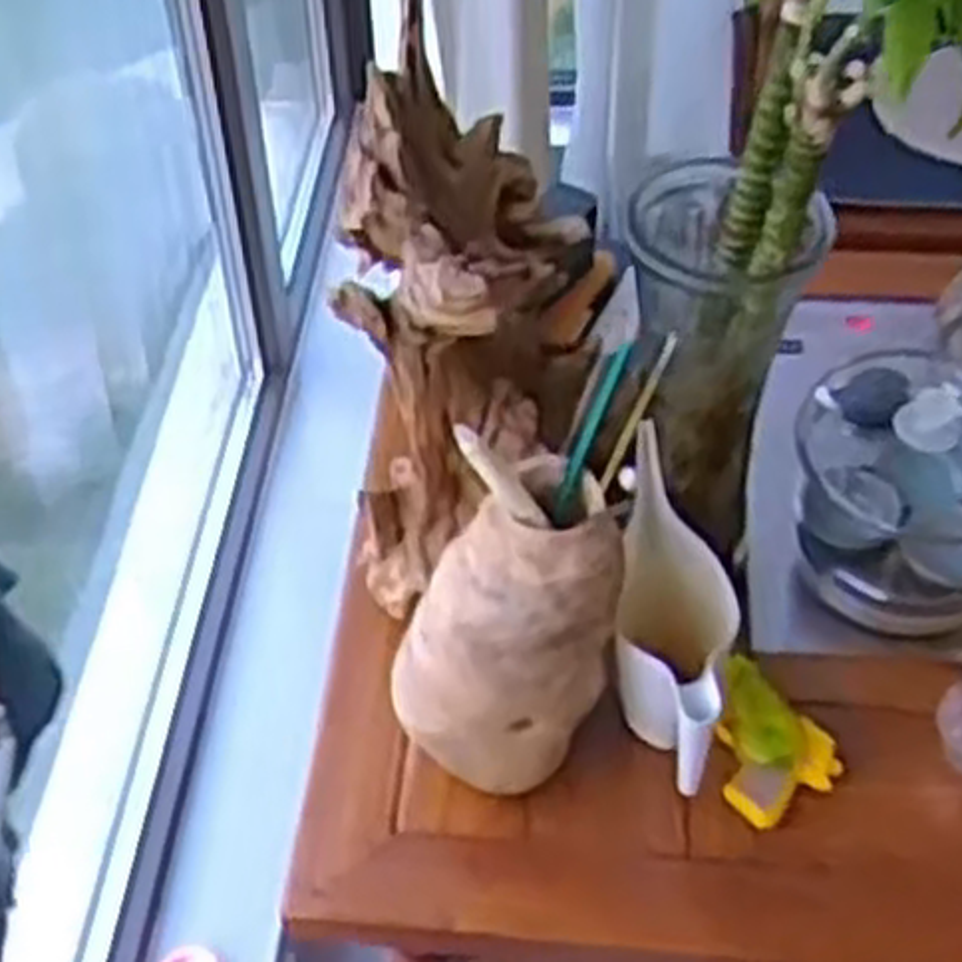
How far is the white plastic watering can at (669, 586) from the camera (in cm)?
91.4
